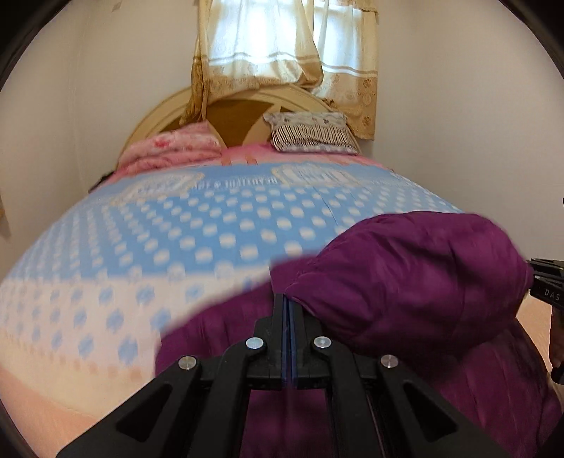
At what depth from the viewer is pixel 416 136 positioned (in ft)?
4.83

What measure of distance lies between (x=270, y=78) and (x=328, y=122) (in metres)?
0.51

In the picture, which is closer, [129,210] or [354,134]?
[129,210]

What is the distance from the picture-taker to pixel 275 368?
0.07 m

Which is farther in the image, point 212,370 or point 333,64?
point 333,64

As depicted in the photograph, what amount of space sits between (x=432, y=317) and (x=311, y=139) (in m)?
1.34

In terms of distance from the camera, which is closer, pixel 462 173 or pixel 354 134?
pixel 462 173

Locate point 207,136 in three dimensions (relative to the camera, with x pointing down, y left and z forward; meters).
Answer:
(-0.588, 0.426, 1.048)

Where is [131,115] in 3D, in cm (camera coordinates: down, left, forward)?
(-95.3, 114.9, 111.5)

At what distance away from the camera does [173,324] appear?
0.23 meters

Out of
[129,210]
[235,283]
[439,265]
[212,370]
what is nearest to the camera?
[212,370]

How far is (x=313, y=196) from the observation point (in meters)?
0.60

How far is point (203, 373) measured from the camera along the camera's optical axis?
0.204 feet

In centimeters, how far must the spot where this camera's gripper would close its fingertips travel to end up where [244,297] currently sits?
12.5

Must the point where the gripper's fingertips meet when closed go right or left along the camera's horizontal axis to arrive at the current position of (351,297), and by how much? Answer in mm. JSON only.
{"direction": "right", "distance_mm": 33}

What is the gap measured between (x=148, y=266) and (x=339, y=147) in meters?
1.30

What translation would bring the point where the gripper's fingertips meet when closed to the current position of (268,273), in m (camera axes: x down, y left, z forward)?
(0.011, 0.023, 0.188)

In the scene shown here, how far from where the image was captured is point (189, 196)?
1.920ft

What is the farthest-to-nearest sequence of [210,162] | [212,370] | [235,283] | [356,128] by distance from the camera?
[356,128] → [210,162] → [235,283] → [212,370]

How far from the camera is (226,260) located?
0.34 metres

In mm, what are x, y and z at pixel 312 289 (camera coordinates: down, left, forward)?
(24, -14, 109)

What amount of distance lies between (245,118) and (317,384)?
5.169 feet

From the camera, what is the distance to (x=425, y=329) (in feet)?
0.29

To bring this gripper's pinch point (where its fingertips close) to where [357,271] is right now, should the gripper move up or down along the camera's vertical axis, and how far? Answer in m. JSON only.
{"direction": "up", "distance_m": 0.020}

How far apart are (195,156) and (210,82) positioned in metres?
0.65

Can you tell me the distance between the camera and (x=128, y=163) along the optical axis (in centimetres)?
88.0

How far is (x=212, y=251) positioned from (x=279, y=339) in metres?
0.30
